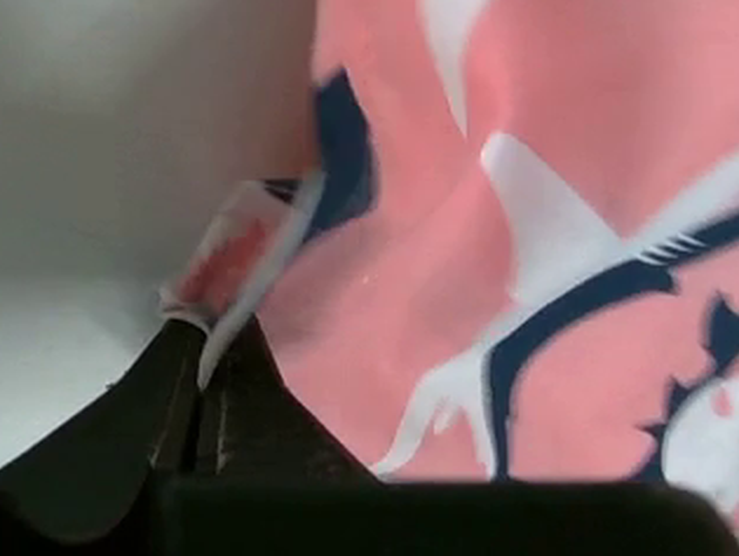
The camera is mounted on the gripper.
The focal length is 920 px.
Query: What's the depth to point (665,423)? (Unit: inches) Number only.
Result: 10.8
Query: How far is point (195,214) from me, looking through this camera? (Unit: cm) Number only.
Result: 14.6
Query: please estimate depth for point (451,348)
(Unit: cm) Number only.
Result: 19.6
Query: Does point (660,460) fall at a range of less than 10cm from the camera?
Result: No
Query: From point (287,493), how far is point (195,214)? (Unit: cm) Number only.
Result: 11.6
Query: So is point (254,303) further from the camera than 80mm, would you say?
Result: Yes
